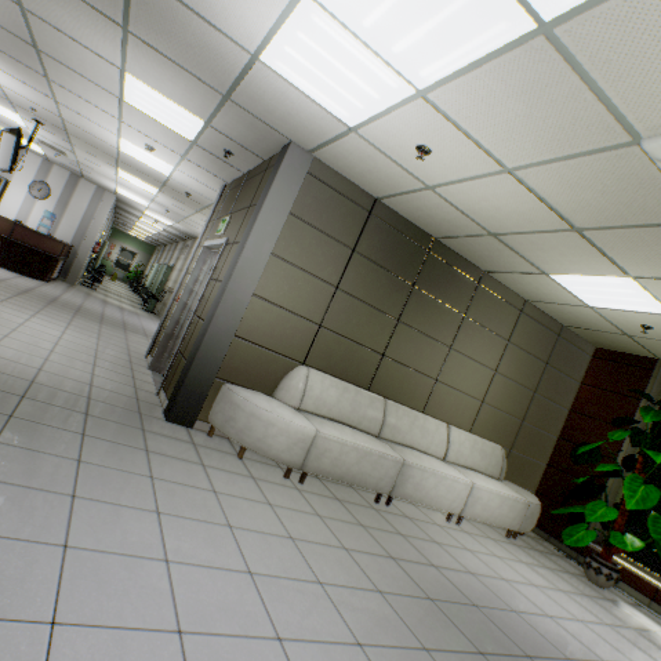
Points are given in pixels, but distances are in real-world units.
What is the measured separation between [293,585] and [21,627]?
1447mm

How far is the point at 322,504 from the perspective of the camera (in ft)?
13.8

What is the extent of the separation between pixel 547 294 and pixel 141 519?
222 inches

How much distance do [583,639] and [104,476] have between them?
161 inches

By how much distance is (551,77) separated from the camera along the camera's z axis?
99.9 inches

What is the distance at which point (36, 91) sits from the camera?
7038 mm

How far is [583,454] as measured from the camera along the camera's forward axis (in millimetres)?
6331

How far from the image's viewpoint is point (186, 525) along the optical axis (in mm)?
2764

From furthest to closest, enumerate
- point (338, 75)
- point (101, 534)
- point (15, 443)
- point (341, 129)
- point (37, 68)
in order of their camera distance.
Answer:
point (37, 68) > point (341, 129) > point (338, 75) > point (15, 443) > point (101, 534)

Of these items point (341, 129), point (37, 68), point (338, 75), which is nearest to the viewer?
point (338, 75)

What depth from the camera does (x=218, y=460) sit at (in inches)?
164

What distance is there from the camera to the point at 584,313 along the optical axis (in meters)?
6.23

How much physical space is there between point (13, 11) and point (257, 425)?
5.01 metres

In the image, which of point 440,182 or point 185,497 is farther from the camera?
point 440,182

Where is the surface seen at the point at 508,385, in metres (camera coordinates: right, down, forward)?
(2.76, 0.86, 6.88)

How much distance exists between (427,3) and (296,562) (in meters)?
3.42

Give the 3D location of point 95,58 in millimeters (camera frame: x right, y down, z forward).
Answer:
(-2592, -3000, 4872)

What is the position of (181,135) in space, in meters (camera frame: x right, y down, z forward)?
(-2.09, -2.72, 6.17)

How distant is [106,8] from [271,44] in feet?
5.48

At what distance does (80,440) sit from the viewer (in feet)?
10.8

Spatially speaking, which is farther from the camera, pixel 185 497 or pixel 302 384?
pixel 302 384

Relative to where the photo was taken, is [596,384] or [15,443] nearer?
[15,443]

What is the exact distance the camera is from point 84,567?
2005 millimetres
